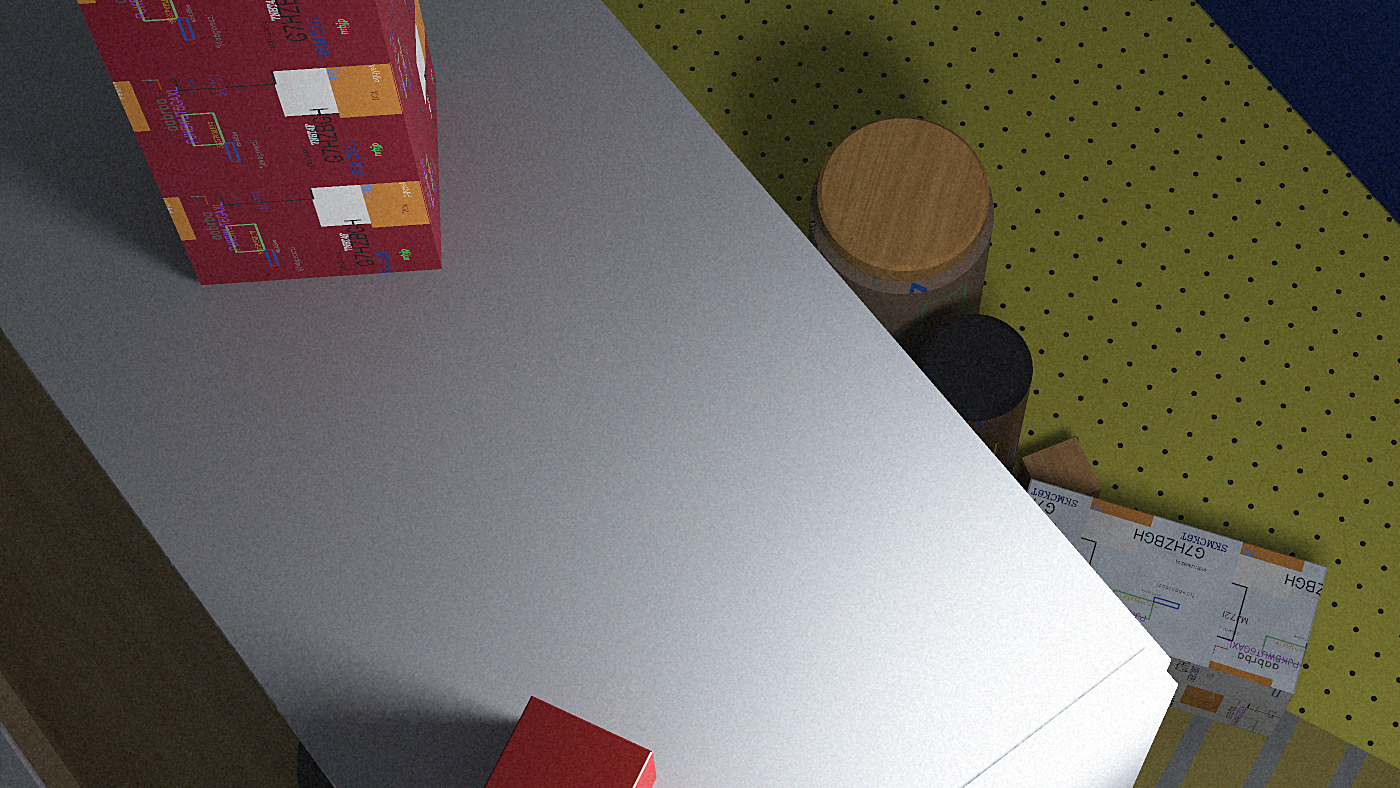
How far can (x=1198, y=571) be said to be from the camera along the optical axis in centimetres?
134.1

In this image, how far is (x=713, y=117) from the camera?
4.997 feet

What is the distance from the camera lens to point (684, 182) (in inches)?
35.34

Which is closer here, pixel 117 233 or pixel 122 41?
pixel 122 41

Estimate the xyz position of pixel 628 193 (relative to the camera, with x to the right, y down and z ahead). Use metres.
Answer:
(-0.022, -0.062, 0.897)

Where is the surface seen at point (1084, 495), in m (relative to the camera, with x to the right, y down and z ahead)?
(0.179, 0.047, 1.357)

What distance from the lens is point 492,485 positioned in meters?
0.86

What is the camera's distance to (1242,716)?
1.37 meters

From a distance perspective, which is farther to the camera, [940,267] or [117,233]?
[940,267]

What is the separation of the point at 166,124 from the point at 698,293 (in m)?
0.18

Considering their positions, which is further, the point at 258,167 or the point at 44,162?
the point at 44,162

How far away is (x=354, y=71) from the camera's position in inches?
30.36

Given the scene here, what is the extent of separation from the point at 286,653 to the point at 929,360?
21.14 inches

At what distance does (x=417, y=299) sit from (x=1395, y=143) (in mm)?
1437

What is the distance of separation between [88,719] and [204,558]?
11.9 cm

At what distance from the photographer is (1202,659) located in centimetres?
132.5

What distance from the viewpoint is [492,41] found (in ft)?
3.01
